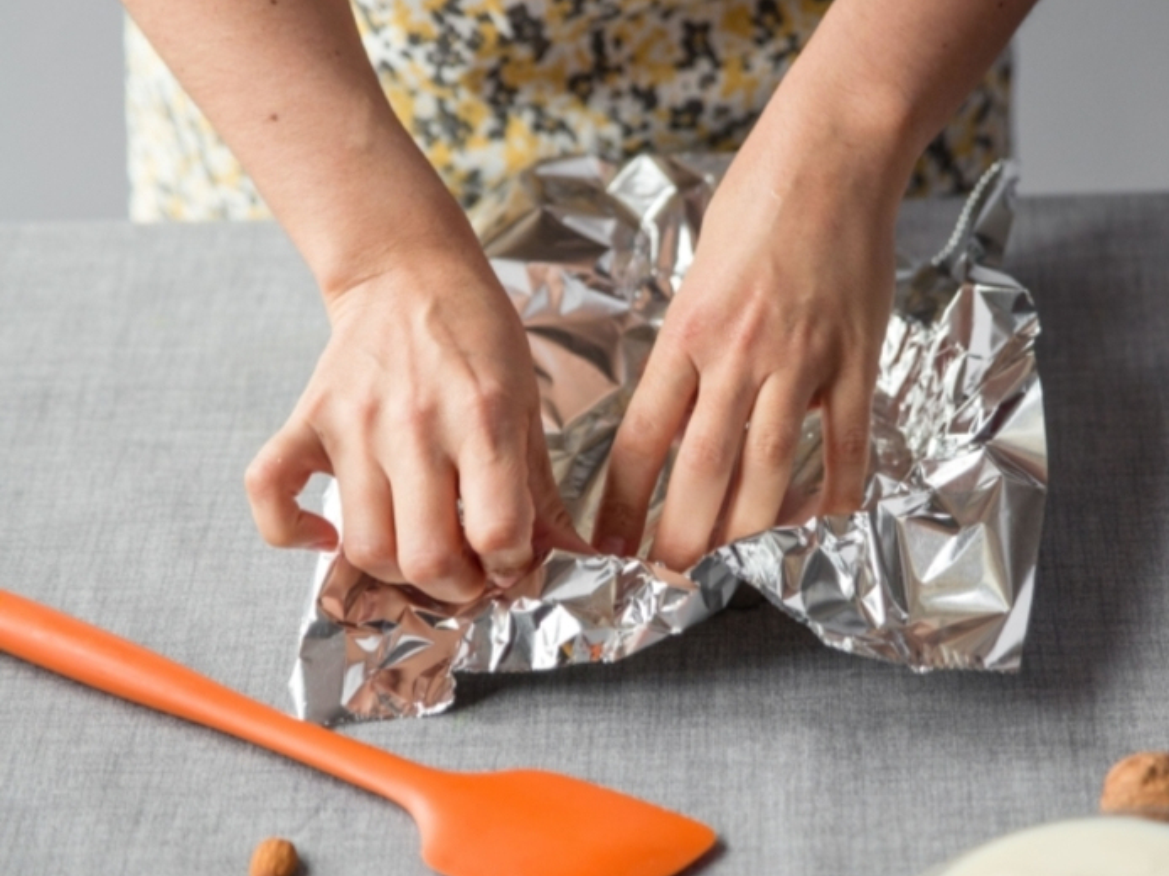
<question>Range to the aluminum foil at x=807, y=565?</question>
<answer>Approx. 0.966 m</answer>
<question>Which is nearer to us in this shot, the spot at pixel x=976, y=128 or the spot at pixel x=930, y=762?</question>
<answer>The spot at pixel x=930, y=762</answer>
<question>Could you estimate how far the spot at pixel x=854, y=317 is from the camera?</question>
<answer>Approx. 1.022 m</answer>
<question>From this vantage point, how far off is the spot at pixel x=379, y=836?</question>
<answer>Approx. 0.920 m</answer>
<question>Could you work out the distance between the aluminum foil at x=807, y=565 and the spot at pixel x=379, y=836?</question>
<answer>Approx. 0.190 m</answer>
